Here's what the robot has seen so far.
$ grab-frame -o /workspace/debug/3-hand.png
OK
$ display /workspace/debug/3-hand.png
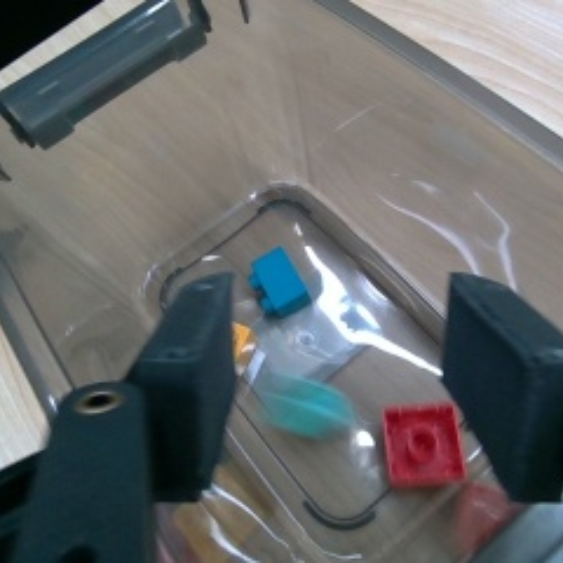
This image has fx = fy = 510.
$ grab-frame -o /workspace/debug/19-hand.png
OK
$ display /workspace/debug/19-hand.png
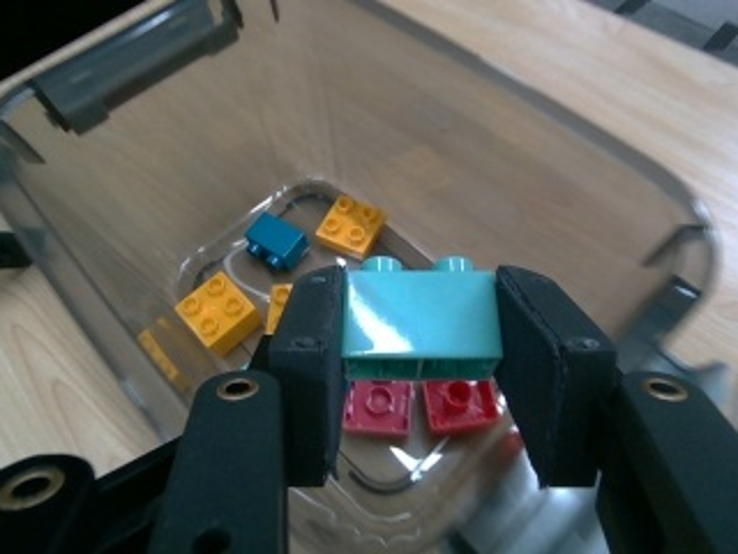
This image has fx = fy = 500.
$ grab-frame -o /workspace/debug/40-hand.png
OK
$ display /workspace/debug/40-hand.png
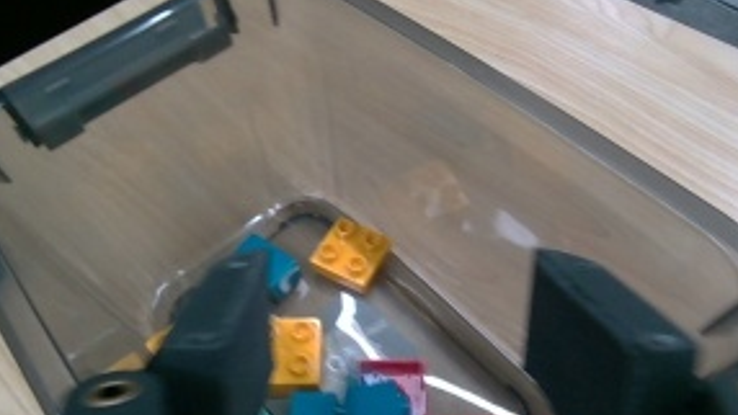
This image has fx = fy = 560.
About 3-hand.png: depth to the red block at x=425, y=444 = 224 mm
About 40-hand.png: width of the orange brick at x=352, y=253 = 34 mm
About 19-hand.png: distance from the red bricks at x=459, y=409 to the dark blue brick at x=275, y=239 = 141 mm
